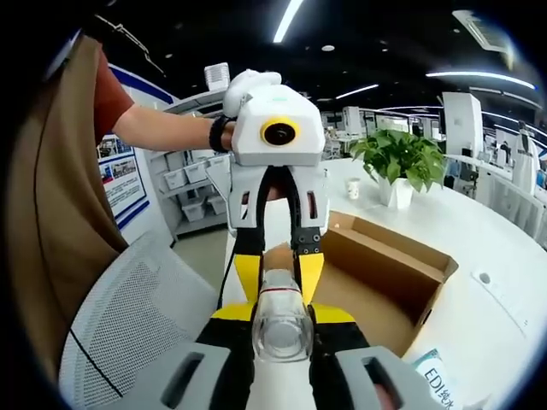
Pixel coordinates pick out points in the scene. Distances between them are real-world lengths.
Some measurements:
distance from point x=359, y=202 to point x=281, y=218? 12.9 inches
How far is point x=397, y=146 from where the picture was taken? 19.0 inches
How far would I have to move to get from point x=208, y=73 to point x=397, y=146 in a straight line? 93.4 inches
how far away is point x=359, y=202 from the camera in this shot 27.3 inches
is the camera less than 200 inches away from point x=155, y=103
(Y/N) Y
